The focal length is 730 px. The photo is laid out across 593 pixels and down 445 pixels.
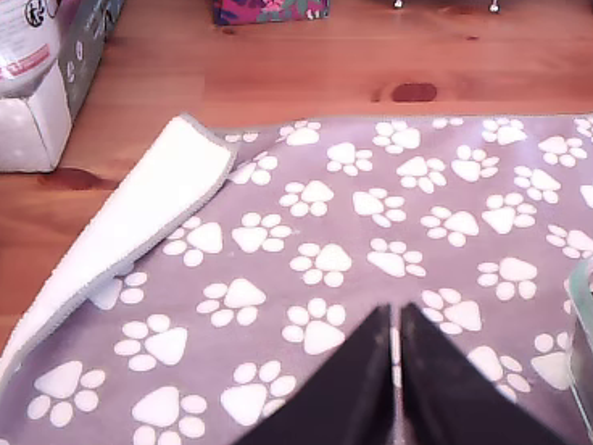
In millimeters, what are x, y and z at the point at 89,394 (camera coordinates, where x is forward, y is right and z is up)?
(334, -88, -73)

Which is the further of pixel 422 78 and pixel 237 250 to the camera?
pixel 422 78

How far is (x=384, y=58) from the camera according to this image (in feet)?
1.836

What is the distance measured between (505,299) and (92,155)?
0.263 metres

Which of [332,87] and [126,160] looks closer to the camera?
[126,160]

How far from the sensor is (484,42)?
0.583m

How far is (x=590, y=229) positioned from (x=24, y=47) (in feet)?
1.094

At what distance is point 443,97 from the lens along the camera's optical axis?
1.701 ft

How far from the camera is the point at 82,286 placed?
36.4 centimetres

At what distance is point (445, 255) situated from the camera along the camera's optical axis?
394 mm

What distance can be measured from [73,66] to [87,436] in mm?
250

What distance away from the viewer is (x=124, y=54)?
55.7 cm

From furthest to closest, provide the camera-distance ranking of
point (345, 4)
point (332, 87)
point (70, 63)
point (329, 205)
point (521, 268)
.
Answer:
point (345, 4), point (332, 87), point (70, 63), point (329, 205), point (521, 268)

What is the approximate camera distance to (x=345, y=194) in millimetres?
432

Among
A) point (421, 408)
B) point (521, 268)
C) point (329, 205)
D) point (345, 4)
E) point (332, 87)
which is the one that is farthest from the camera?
point (345, 4)

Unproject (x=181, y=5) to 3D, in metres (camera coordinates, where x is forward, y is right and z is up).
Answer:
(0.619, -0.097, 0.184)

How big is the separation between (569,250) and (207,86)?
0.276 meters

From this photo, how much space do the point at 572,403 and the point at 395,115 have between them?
0.242 metres

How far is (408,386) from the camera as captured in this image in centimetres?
11.3

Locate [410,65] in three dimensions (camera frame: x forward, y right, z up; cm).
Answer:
(55.4, 8.8, 12.2)

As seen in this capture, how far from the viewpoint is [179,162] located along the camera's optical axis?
43.1cm

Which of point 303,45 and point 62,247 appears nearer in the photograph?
point 62,247

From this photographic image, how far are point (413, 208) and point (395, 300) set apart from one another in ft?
0.237
